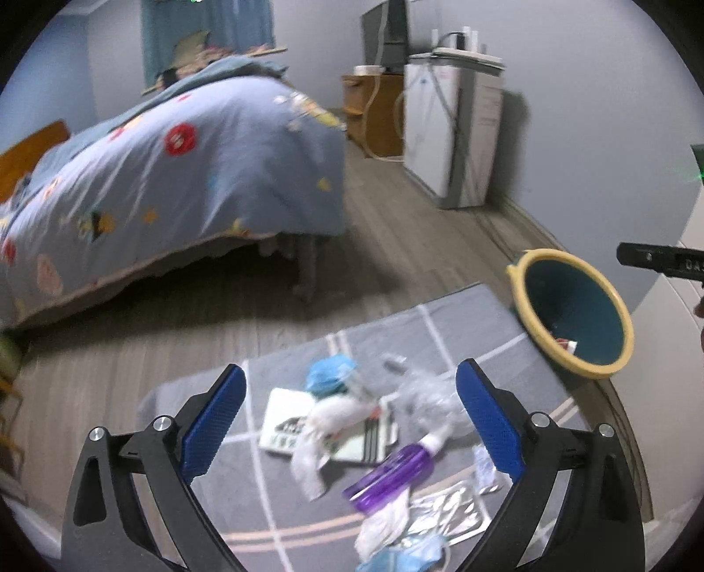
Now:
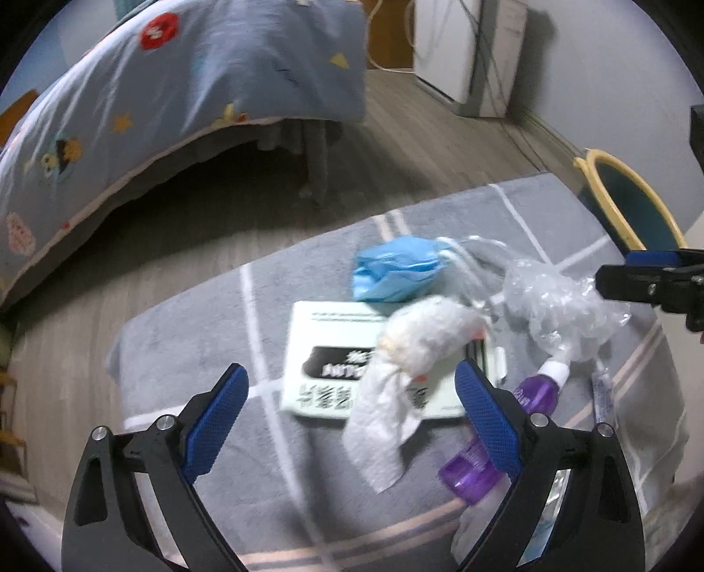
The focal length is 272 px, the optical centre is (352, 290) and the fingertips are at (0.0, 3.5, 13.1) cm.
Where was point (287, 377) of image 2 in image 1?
[264, 429]
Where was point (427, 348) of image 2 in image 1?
[332, 420]
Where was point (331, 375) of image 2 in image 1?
[287, 430]
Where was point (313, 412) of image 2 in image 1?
[276, 449]
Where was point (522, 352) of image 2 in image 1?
[414, 427]
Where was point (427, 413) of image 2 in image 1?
[338, 456]
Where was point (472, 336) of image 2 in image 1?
[367, 416]
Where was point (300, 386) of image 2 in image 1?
[271, 435]
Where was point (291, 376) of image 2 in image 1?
[266, 429]
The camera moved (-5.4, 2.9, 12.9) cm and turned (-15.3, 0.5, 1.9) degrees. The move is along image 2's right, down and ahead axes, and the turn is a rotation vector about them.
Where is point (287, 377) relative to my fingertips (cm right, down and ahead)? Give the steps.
In image 1: (264, 429)
Lens distortion: too large to triangulate
Depth ≈ 14.7 cm
Right of the camera ≈ -3.7 cm
Down from the camera ≈ 5.0 cm
Offset = (right, down, depth) - fingertips = (-3.7, 5.0, 14.7) - (0.0, 3.5, 13.1) = (-3.7, 1.5, 1.6) cm
Would closing now pinch that exact spot? no
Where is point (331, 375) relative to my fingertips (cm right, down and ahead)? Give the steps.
In image 1: (287, 430)
Lens distortion: too large to triangulate
Depth ≈ 14.7 cm
Right of the camera ≈ -1.2 cm
Down from the camera ≈ 4.8 cm
Offset = (right, down, depth) - fingertips = (-1.2, 4.8, 14.7) - (0.0, 3.5, 13.1) = (-1.2, 1.3, 1.6) cm
Would closing now pinch that exact spot? maybe
